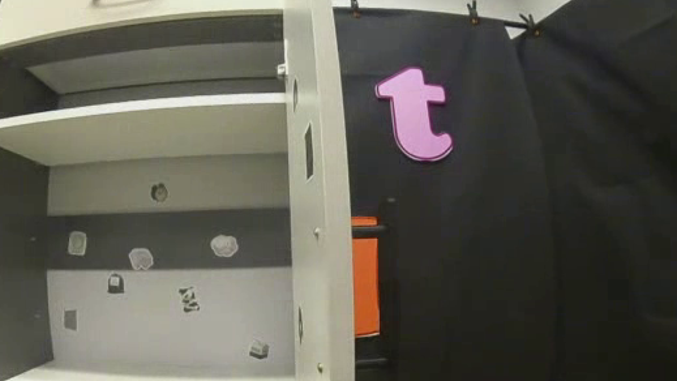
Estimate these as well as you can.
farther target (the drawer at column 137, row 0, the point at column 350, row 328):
drawer at column 137, row 0
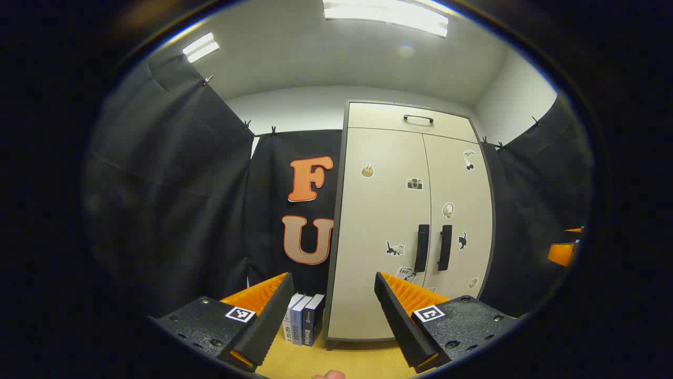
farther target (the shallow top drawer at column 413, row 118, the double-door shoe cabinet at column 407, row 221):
shallow top drawer
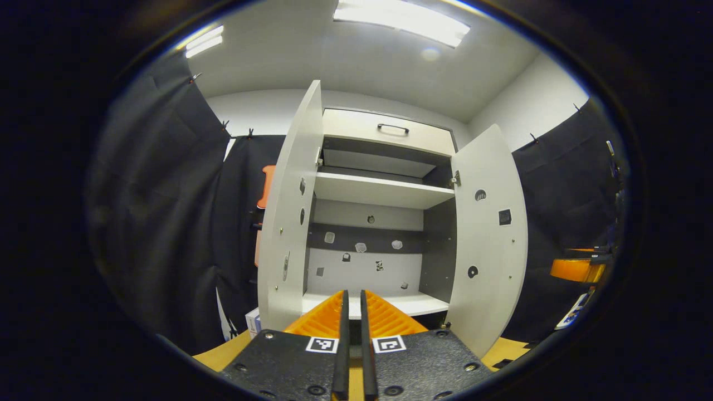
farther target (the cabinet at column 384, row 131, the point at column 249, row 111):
point at column 249, row 111
